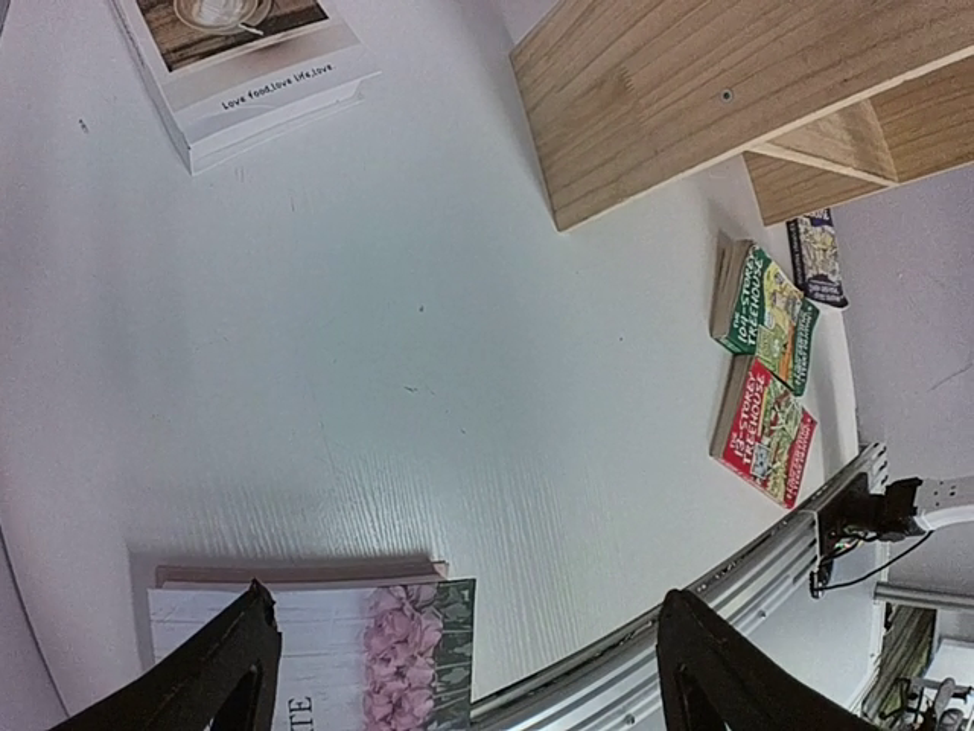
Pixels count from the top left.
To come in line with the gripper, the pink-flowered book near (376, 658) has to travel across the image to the right.
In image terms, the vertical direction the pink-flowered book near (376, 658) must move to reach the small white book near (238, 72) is up.
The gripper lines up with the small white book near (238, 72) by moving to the left.
